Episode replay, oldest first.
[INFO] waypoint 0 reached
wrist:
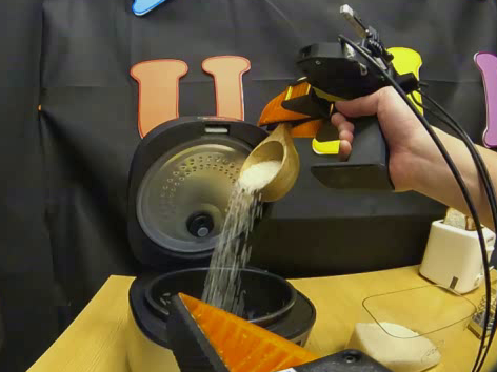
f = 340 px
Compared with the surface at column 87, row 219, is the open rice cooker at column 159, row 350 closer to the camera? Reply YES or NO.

YES.

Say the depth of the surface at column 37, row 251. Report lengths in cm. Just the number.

76.7

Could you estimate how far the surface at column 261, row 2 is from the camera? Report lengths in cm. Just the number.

79.4

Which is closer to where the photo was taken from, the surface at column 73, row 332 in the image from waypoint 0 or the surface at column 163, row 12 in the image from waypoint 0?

surface at column 73, row 332 in the image from waypoint 0

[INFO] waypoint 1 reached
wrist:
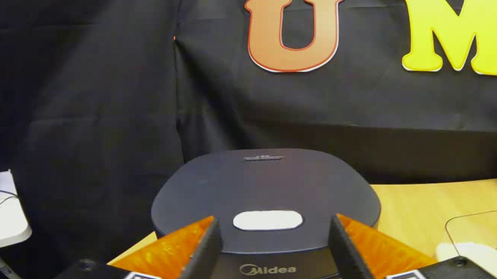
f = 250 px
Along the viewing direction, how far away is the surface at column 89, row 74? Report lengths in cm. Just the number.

60.0

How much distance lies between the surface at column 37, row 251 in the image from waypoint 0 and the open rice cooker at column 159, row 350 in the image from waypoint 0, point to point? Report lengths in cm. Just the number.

67.5

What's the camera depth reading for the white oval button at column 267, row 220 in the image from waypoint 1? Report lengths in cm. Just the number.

15.5

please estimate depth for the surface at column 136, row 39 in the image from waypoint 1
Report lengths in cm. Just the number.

67.4

